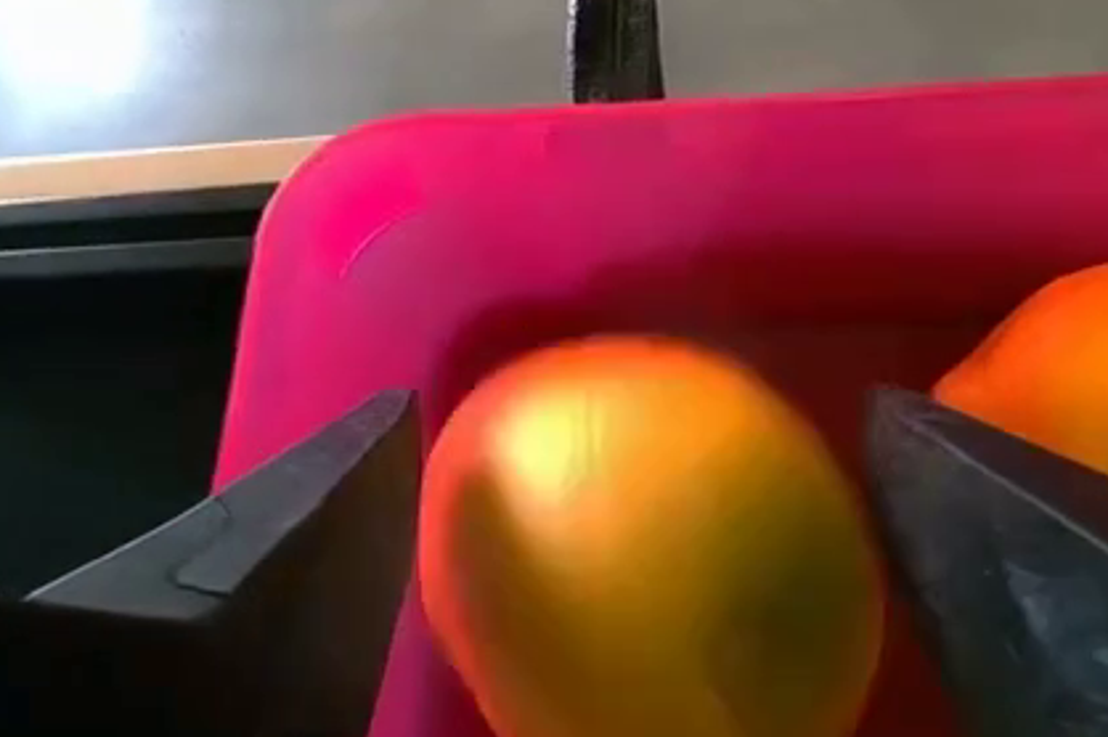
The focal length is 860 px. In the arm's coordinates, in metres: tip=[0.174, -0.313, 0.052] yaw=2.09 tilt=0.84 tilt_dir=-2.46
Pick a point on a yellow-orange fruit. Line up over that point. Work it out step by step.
Yellow-orange fruit: pixel (645, 539)
Going straight down, the gripper lands at: (658, 423)
Gap right in the image ≈ -0.002 m
Gap up in the image ≈ -0.015 m
Image right, in the arm's axes = (cos(yaw), sin(yaw)) = (cos(2.09), sin(2.09)) = (-0.496, 0.868)
Image up, in the arm's axes = (-sin(yaw), cos(yaw)) = (-0.868, -0.496)
Move = gap right × image right + gap up × image up = -0.002 × (-0.496, 0.868) + (-0.015) × (-0.868, -0.496) = (0.014, 0.006) m
New position = tip + move = (0.174, -0.313) + (0.014, 0.006) = (0.188, -0.307) m
Distance to move = √(0.014² + 0.006²) = 0.015 m
Lined up before the move (within 0.02 m)? 0.015 < 0.02, so yes
